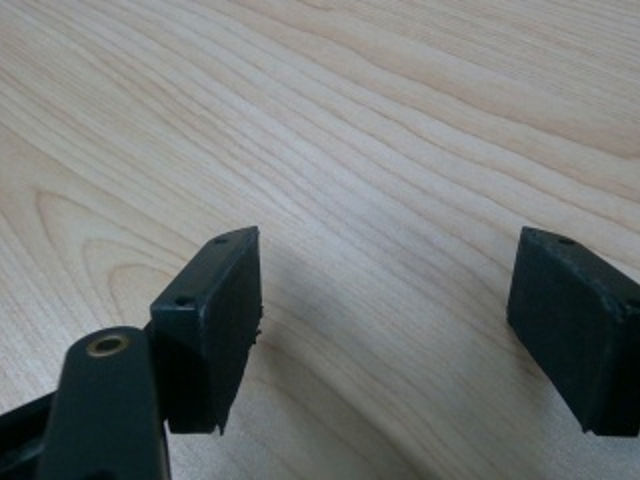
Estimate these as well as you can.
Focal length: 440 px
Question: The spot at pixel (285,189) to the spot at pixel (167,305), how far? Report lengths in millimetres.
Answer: about 73 millimetres

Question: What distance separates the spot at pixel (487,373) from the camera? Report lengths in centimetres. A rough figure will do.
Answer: about 10 centimetres

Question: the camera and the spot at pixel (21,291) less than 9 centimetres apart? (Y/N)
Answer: N

